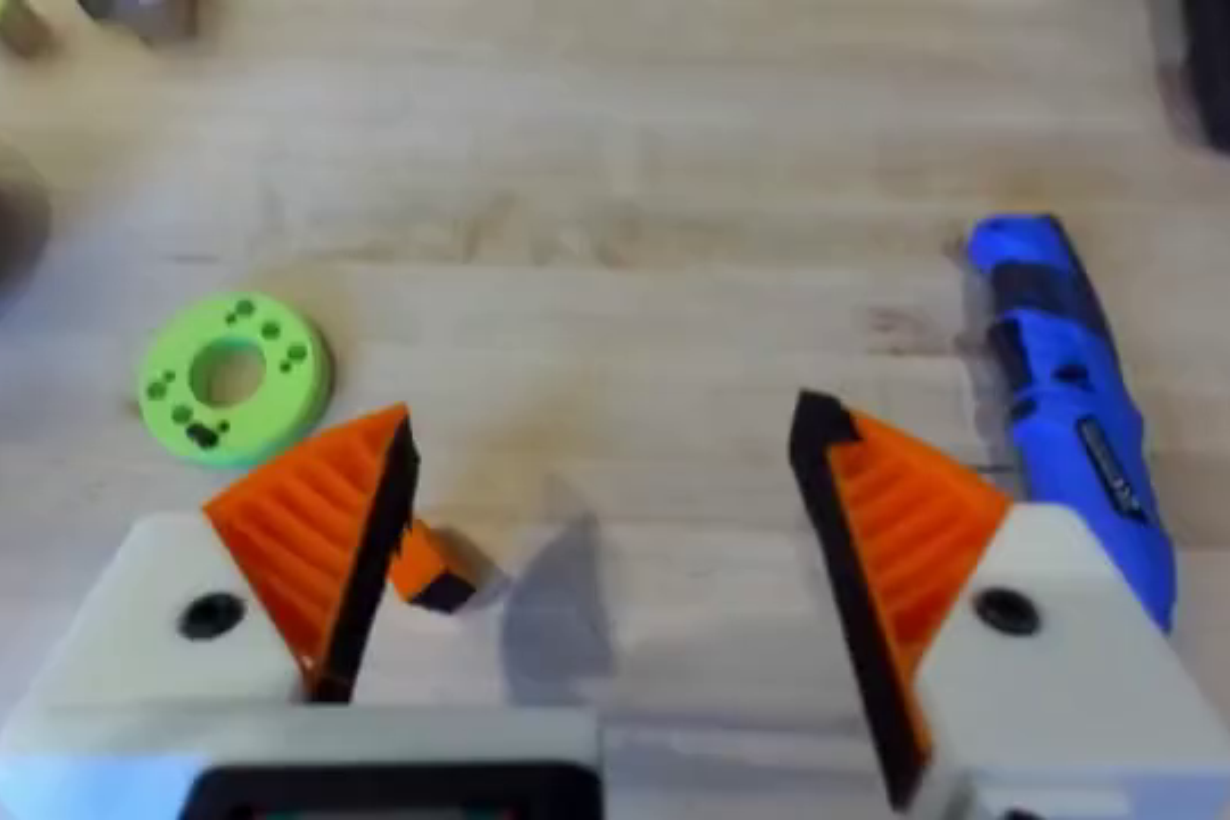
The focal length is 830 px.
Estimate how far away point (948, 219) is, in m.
0.448
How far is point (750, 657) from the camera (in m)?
0.380
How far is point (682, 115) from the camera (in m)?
0.473
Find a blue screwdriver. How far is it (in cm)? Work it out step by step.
Pixel: (1067, 411)
Opposite edges: (1012, 441), (1138, 410)
Apparent size = √((1138 − 1012)² + (441 − 410)²) = 130 px
Real size ≈ 5.8 cm
Distance from the camera = focal length × real size ÷ apparent size = 830 × 5.8 ÷ 130 = 37.0 cm
